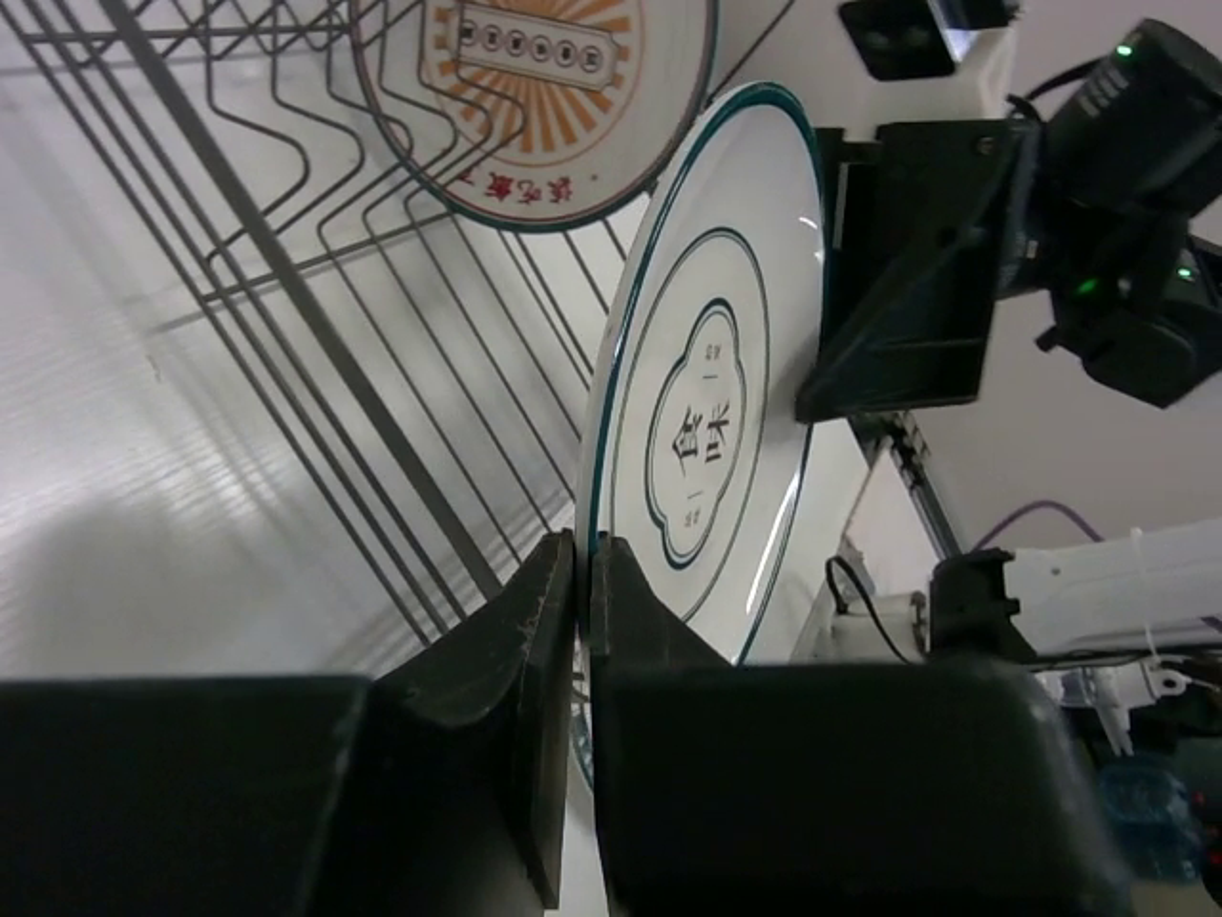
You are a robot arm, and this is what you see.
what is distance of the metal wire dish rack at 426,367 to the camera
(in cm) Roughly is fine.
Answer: It's 40 cm away.
